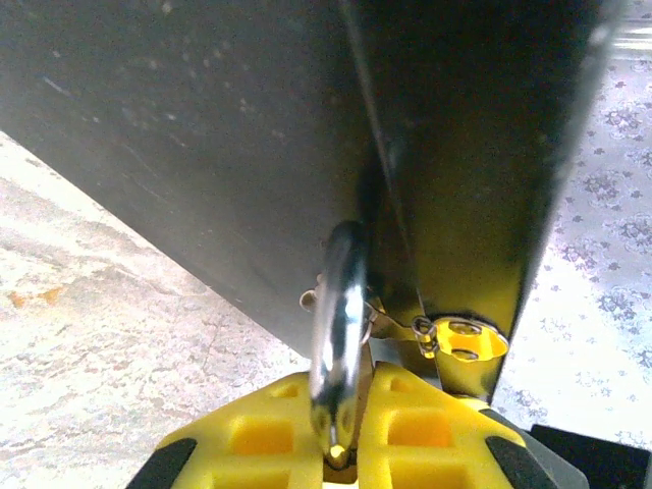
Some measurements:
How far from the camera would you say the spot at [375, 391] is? around 0.079 m
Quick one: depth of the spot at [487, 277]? around 0.062 m
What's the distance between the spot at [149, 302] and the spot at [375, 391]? around 0.089 m
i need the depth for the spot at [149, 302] around 0.134 m
